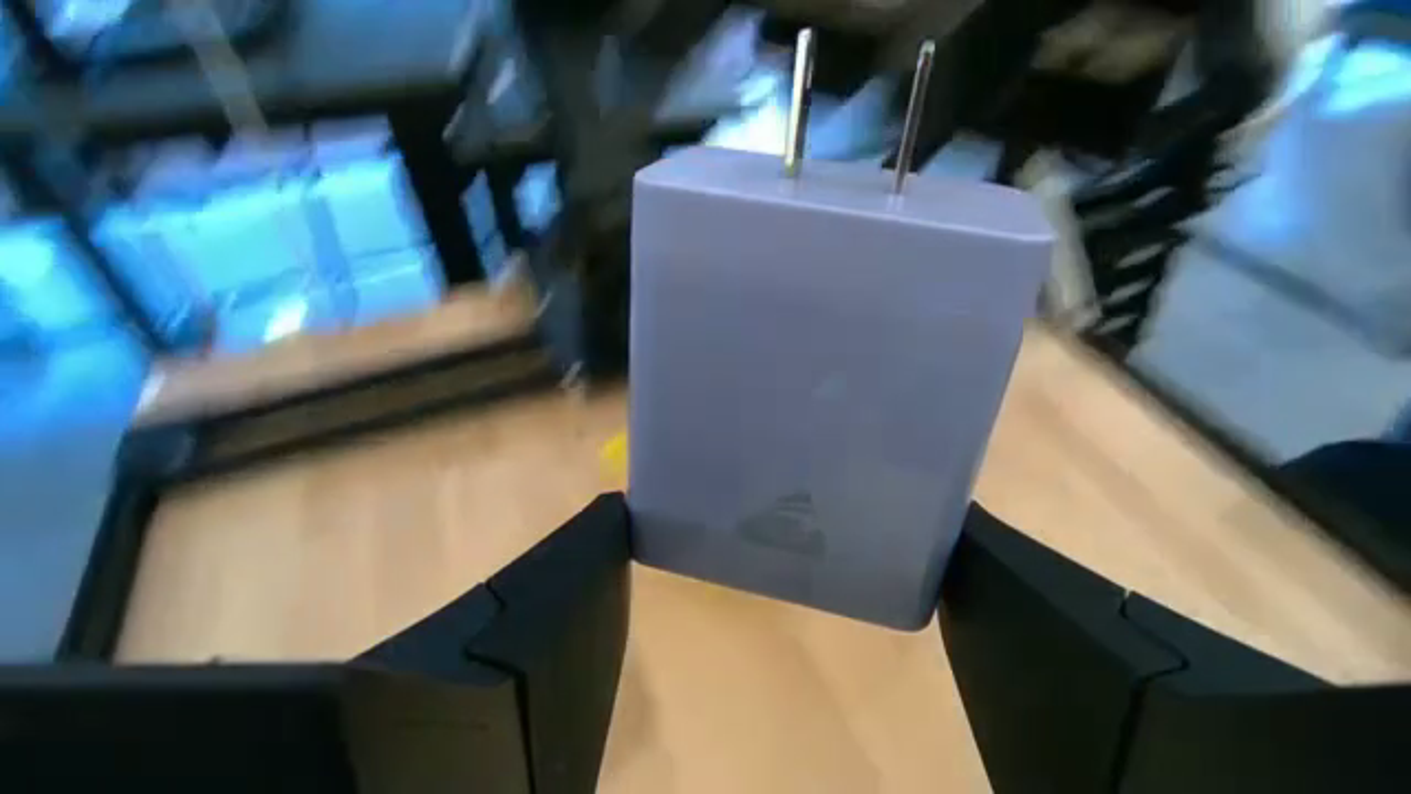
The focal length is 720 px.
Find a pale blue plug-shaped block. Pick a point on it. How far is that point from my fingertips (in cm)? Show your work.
Where the fingertips would meet: pixel (778, 528), depth ≈ 11.0 cm
Pale blue plug-shaped block: pixel (834, 296), depth ≈ 7.7 cm
Ahead = object depth - fingertip depth = 7.7 - 11.0 = -3.3 cm
Right of the fingertips ≈ 0.3 cm
Down from the fingertips ≈ -3.1 cm
Distance = sqrt(ahead^2 + right^2 + down^2) = sqrt((-3.3)^2 + 0.3^2 + (-3.1)^2) = 4.5 cm
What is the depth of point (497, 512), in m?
0.489
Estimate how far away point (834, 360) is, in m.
0.080
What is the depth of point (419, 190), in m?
0.837
